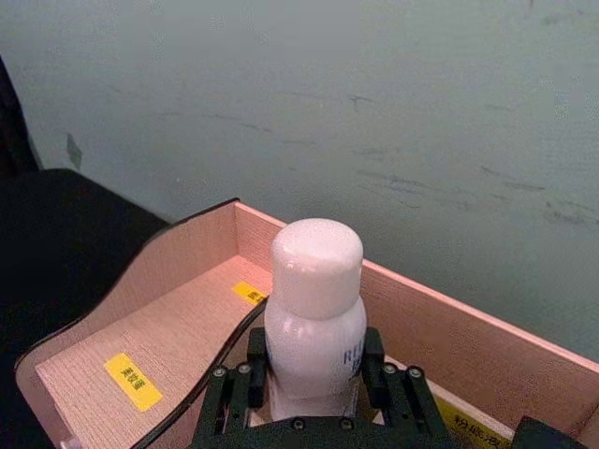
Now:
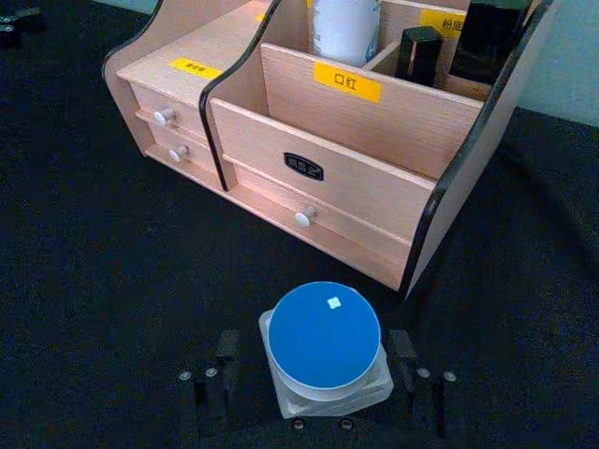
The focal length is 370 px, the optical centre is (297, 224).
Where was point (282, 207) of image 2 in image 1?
out of view
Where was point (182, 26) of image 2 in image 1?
[141, 298]
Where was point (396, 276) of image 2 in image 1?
out of view
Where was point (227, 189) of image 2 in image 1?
out of view
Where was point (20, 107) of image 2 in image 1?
out of view
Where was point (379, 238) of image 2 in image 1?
out of view
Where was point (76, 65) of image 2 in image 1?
[48, 271]
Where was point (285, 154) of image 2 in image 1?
out of view
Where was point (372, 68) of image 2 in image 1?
out of view
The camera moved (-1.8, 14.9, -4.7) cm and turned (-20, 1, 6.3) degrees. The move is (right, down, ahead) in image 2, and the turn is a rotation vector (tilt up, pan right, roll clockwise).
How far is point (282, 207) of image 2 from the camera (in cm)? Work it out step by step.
In image 1: out of view, so can't triangulate
Estimated depth ≈ 29.2 cm
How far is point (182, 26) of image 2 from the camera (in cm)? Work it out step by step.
In image 1: (141, 298)
Lens distortion: small
With the camera's turn undone = (141, 298) rotated by (20, -1, -6.3) degrees = (138, 185)
Shift in y = 185 − 26 = 159 px
Pixels from centre = 185 − 224 = -39 px
Depth = (focal length × move down − pixels from centre × move ahead) ÷ shift = (370 × 14.9 − (-39) × (-4.7)) ÷ 159 = (5513 − 183.3) ÷ 159 = 5329.7 ÷ 159 = 33.5 cm
